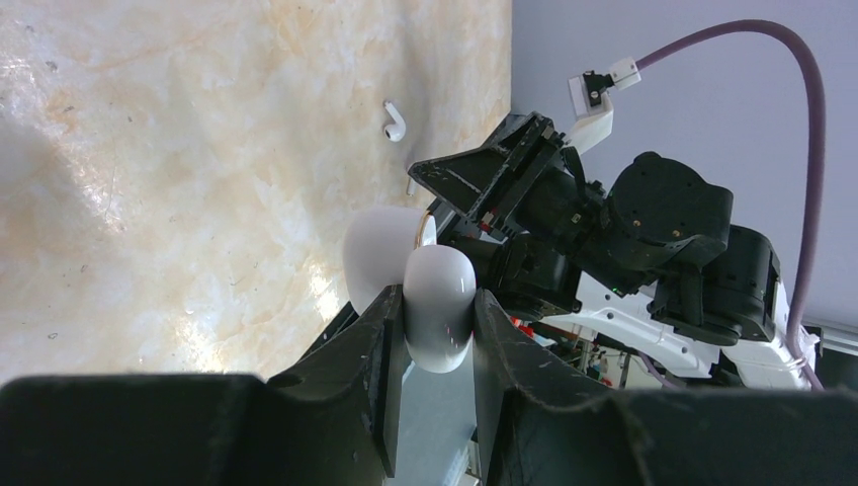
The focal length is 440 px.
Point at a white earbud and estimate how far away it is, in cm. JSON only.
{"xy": [395, 131], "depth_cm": 36.8}
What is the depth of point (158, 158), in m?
0.197
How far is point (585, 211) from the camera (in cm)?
32.3
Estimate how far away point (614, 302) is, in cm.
44.8
